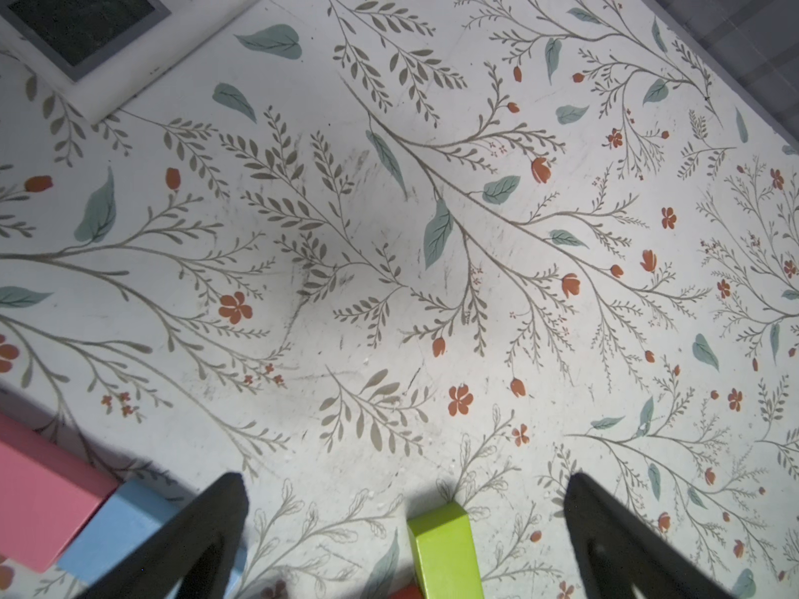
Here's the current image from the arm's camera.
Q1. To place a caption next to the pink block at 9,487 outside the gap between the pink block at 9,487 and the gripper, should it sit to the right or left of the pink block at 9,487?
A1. left

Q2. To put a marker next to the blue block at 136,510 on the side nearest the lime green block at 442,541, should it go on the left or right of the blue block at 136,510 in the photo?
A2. right

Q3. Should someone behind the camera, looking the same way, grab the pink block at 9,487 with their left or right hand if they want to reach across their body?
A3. right

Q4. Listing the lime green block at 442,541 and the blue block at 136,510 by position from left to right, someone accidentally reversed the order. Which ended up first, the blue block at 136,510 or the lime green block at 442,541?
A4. the lime green block

